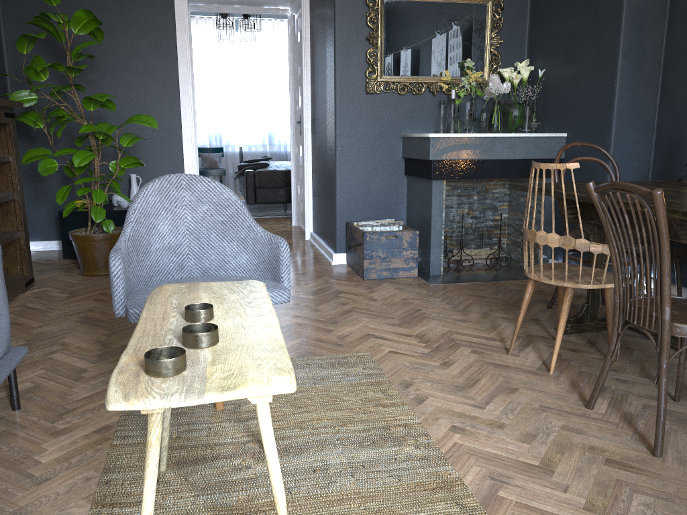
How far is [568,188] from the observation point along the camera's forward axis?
8.59ft

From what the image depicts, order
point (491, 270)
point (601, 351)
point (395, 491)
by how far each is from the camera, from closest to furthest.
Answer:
point (395, 491) < point (601, 351) < point (491, 270)

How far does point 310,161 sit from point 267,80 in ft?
15.4

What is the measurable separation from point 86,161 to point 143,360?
10.5 ft

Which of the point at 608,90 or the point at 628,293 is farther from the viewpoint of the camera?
the point at 608,90

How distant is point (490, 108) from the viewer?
15.0 ft

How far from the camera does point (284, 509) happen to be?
1.14 m

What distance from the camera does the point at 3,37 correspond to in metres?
4.78

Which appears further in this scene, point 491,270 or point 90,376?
point 491,270

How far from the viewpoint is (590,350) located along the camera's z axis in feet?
8.85

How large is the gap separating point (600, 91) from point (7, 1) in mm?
4507

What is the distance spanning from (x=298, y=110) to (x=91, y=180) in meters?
2.80

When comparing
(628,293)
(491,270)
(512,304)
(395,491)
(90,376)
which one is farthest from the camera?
(491,270)

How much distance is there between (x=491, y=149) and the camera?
400 cm

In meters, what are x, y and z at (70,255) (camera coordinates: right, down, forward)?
(-2.17, -0.09, 4.73)

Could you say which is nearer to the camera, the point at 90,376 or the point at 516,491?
the point at 516,491

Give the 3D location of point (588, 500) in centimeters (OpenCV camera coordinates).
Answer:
(65, 62, 159)

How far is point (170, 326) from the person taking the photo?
1298 millimetres

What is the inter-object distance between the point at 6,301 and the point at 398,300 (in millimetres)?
2112

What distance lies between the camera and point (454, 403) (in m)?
2.17

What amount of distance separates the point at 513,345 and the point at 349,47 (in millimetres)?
2608

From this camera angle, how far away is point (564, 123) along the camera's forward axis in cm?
411

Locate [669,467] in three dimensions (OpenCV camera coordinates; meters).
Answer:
(0.96, 0.59, 1.74)
